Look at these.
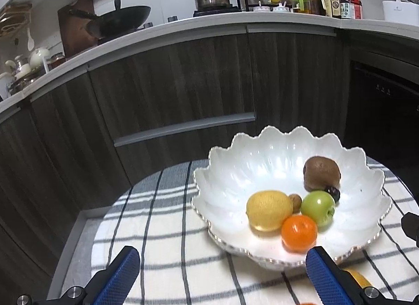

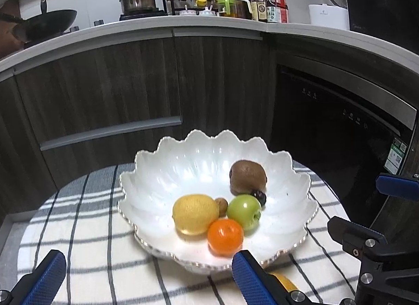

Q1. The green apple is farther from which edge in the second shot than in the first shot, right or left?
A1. right

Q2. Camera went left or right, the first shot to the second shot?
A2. right

